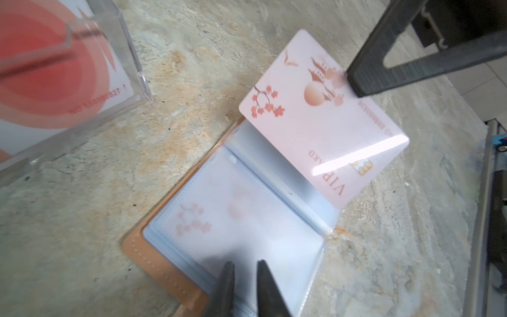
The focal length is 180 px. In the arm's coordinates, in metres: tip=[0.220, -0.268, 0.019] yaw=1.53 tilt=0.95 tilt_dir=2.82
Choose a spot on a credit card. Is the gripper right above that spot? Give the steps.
Credit card: at (315, 132)
Where the gripper would land: (241, 265)
Offset right in the picture ≈ 0.032 m
Offset up in the picture ≈ 0.067 m
Picture right, in the arm's axes = (cos(yaw), sin(yaw)) = (cos(1.53), sin(1.53)) = (0.041, 0.999)
Picture up, in the arm's axes = (-sin(yaw), cos(yaw)) = (-0.999, 0.041)
Move = offset right × picture right + offset up × picture up = 0.032 × (0.041, 0.999) + 0.067 × (-0.999, 0.041) = (-0.066, 0.035) m
Target = tip + move = (0.220, -0.268) + (-0.066, 0.035) = (0.154, -0.233) m
Length of the move = √((-0.066)² + 0.035²) = 0.075 m
Lined up (within 0.02 m)? 0.075 ≥ 0.02, so no
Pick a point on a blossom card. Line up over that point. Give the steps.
Blossom card: at (206, 219)
Where the gripper would land: (241, 265)
Offset right in the picture ≈ -0.023 m
Offset up in the picture ≈ 0.023 m
Picture right, in the arm's axes = (cos(yaw), sin(yaw)) = (cos(1.53), sin(1.53)) = (0.041, 0.999)
Picture up, in the arm's axes = (-sin(yaw), cos(yaw)) = (-0.999, 0.041)
Move = offset right × picture right + offset up × picture up = -0.023 × (0.041, 0.999) + 0.023 × (-0.999, 0.041) = (-0.024, -0.022) m
Target = tip + move = (0.220, -0.268) + (-0.024, -0.022) = (0.196, -0.290) m
Length of the move = √((-0.024)² + (-0.022)²) = 0.033 m
Lined up already (within 0.02 m)? 0.033 ≥ 0.02, so no
